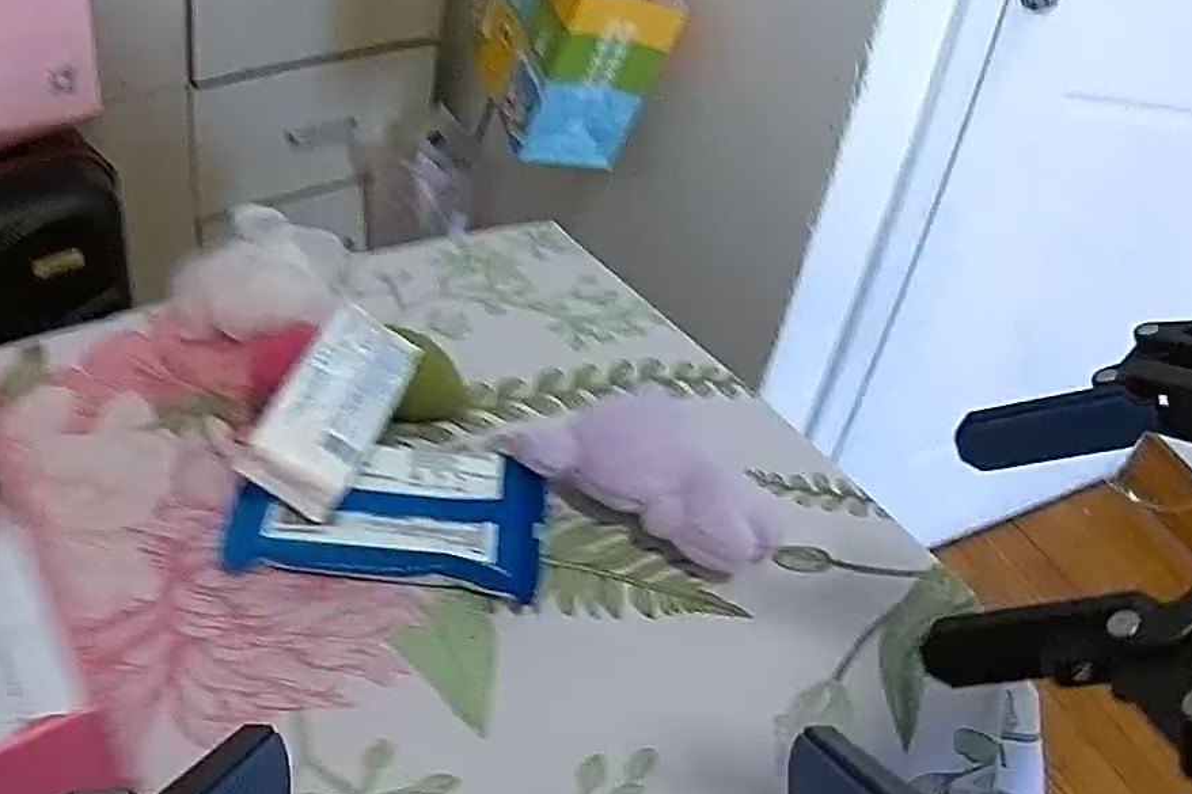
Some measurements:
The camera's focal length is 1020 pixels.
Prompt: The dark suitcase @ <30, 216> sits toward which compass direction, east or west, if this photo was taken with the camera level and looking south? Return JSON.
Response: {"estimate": "east"}

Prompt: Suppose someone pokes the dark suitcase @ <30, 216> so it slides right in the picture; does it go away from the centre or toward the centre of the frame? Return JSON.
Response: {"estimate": "toward the centre"}

